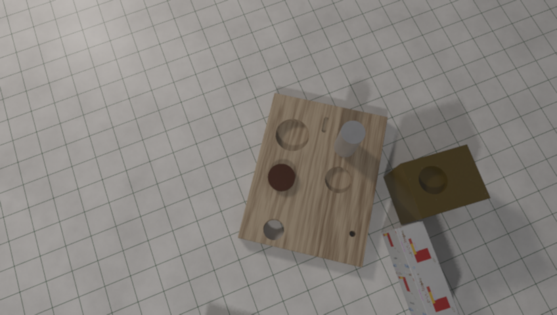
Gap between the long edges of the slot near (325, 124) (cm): 0.7
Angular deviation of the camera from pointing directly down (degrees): 15
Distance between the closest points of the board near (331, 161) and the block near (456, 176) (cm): 1.0
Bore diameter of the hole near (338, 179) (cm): 3.6
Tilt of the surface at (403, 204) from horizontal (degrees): 90
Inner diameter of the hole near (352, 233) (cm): 0.8
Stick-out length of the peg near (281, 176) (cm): 0.8
